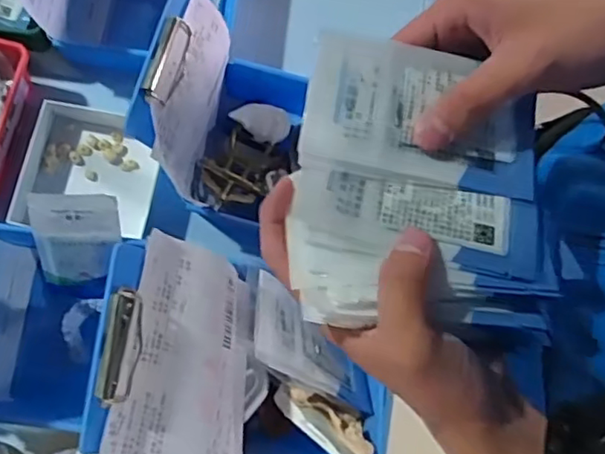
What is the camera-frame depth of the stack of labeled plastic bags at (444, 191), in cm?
31.1
